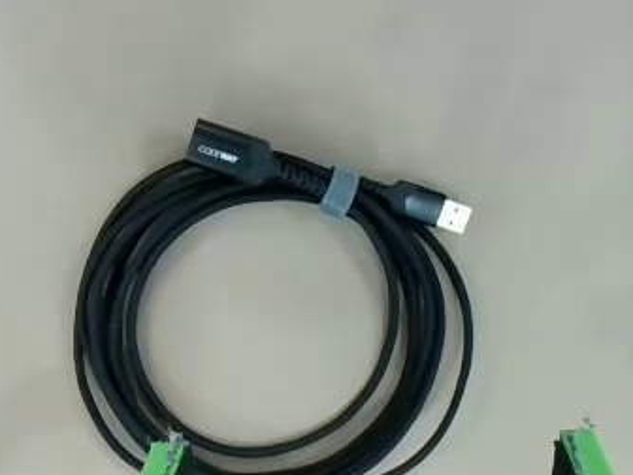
How far off is the spot at (123, 430) from whoever took this picture in millimeters?
Answer:
about 273 millimetres
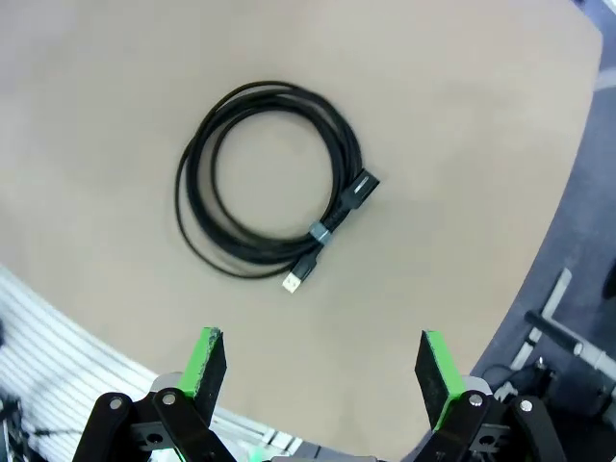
How far off is the spot at (551, 393) from whoever took this picture in millimeters?
Answer:
about 1240 millimetres
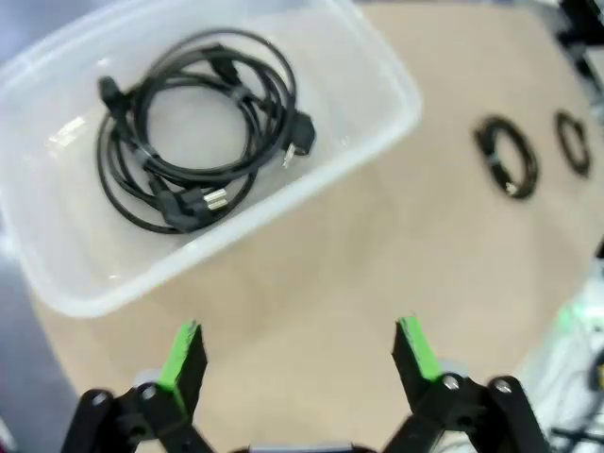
How far off is the spot at (537, 274) from whoever took this picture in millimeters?
Answer:
about 447 millimetres
